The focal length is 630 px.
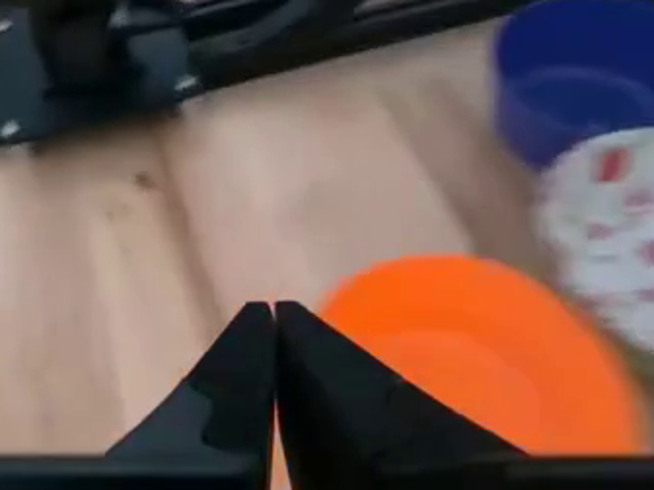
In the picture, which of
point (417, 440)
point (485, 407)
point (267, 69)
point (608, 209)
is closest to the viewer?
point (417, 440)

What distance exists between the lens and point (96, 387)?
27.1 centimetres

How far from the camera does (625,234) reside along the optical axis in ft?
1.03

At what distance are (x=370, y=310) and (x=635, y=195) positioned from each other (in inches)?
5.46

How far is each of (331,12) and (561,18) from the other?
129mm

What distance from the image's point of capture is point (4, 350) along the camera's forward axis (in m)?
0.28

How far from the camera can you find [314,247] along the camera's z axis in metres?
0.32

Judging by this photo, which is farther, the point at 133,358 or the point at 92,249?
the point at 92,249

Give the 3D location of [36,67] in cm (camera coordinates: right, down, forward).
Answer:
(-18.0, -11.1, 36.3)

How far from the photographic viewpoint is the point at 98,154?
1.157ft

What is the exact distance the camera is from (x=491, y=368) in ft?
0.91

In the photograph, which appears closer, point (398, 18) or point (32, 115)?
point (32, 115)

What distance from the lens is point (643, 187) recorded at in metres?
0.31

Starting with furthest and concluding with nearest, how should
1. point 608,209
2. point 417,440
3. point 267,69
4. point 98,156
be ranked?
1. point 267,69
2. point 98,156
3. point 608,209
4. point 417,440

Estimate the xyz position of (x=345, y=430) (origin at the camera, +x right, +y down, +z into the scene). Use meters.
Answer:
(0.002, 0.019, 0.066)

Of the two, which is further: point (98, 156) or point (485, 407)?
point (98, 156)

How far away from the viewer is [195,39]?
393 millimetres

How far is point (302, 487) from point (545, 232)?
0.758 feet

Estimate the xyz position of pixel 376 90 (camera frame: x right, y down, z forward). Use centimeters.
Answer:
(2.9, -9.4, 39.2)

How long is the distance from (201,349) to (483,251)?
0.14 meters

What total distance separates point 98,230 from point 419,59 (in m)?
0.23

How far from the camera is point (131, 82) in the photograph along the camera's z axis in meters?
0.35

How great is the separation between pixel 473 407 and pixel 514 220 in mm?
109
